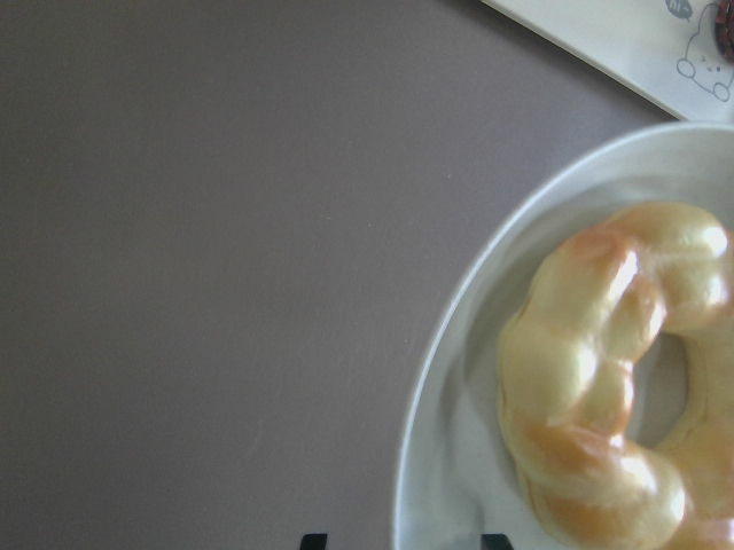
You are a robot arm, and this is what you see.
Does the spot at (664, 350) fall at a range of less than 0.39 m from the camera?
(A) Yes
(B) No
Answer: (A) Yes
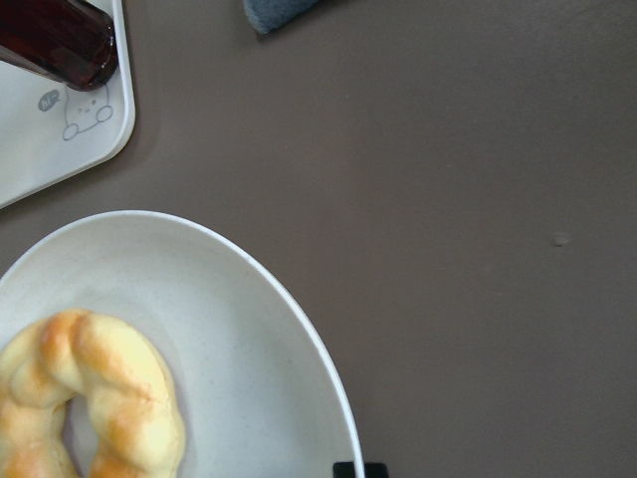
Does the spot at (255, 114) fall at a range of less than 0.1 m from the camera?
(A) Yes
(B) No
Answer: (B) No
